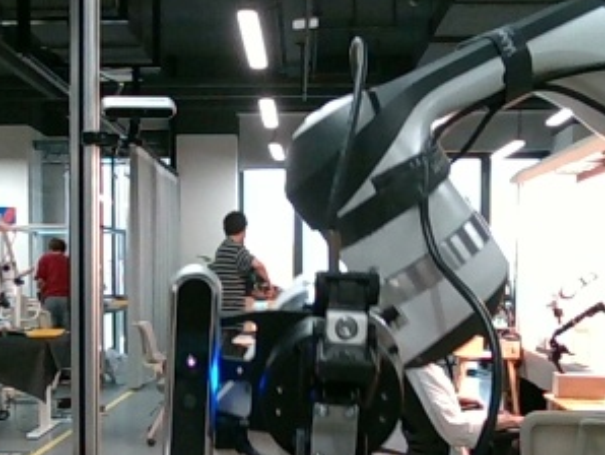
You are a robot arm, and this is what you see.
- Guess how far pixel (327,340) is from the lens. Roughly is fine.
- 16 inches.
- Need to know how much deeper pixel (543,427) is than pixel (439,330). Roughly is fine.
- 63 inches.
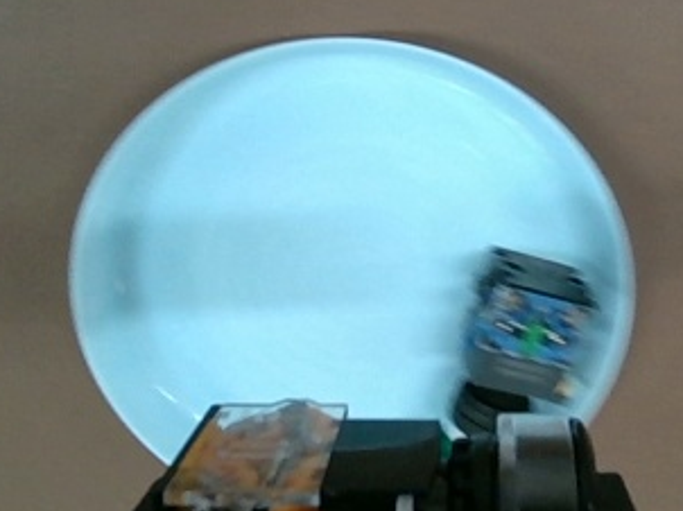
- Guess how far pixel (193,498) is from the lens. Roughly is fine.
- 5 inches.
